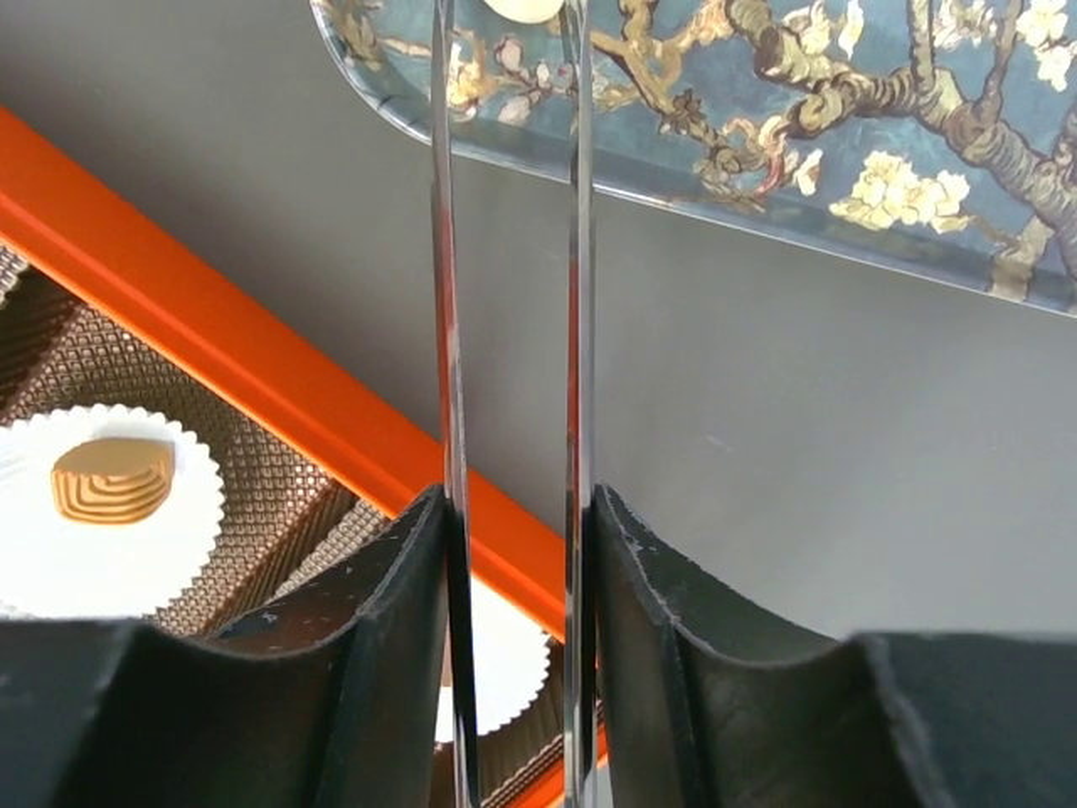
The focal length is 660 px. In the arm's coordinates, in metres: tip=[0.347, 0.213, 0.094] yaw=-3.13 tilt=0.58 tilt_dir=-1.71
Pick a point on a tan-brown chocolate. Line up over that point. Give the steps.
Tan-brown chocolate: at (110, 480)
Spot straight below the gripper: (501, 402)
Offset right in the picture ≈ -0.116 m
Offset up in the picture ≈ -0.015 m
Picture right, in the arm's axes = (cos(yaw), sin(yaw)) = (cos(-3.13), sin(-3.13)) = (-1.000, -0.012)
Picture up, in the arm's axes = (-sin(yaw), cos(yaw)) = (0.012, -1.000)
Move = offset right × picture right + offset up × picture up = -0.116 × (-1.000, -0.012) + (-0.015) × (0.012, -1.000) = (0.116, 0.016) m
Goal = tip + move = (0.347, 0.213) + (0.116, 0.016) = (0.463, 0.229) m
Distance to move = √(0.116² + 0.016²) = 0.117 m
Already lined up (within 0.02 m)? 0.117 ≥ 0.02, so no
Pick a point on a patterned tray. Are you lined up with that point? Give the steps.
Patterned tray: at (887, 133)
Spot straight below the gripper: (501, 402)
Offset right in the picture ≈ 0.116 m
Offset up in the picture ≈ 0.086 m
Picture right, in the arm's axes = (cos(yaw), sin(yaw)) = (cos(-3.13), sin(-3.13)) = (-1.000, -0.012)
Picture up, in the arm's axes = (-sin(yaw), cos(yaw)) = (0.012, -1.000)
Move = offset right × picture right + offset up × picture up = 0.116 × (-1.000, -0.012) + 0.086 × (0.012, -1.000) = (-0.115, -0.087) m
Goal = tip + move = (0.347, 0.213) + (-0.115, -0.087) = (0.232, 0.126) m
Distance to move = √((-0.115)² + (-0.087)²) = 0.144 m
Lined up (within 0.02 m)? 0.144 ≥ 0.02, so no
